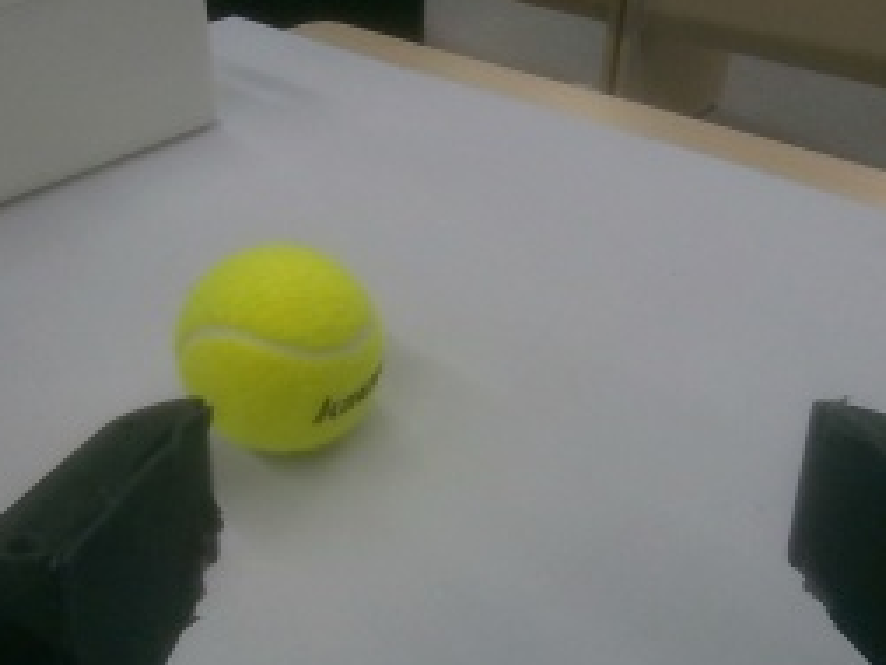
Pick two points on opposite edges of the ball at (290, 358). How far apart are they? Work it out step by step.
Actual size: about 6.6 cm
Edges: (205, 273), (356, 424)
Size in the image = sqrt((356 - 205)^2 + (424 - 273)^2) = 214 px
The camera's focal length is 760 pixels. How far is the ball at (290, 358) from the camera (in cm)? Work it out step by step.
Distance from the camera = focal length * actual size / size in the image = 760 * 6.6 / 214 = 23.4 cm
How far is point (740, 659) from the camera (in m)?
0.206
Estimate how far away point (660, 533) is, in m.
0.238
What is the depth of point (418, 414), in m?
0.278
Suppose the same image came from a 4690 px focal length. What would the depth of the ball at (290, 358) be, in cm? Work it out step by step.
Distance from the camera = focal length * actual size / size in the image = 4690 * 6.6 / 214 = 144.6 cm
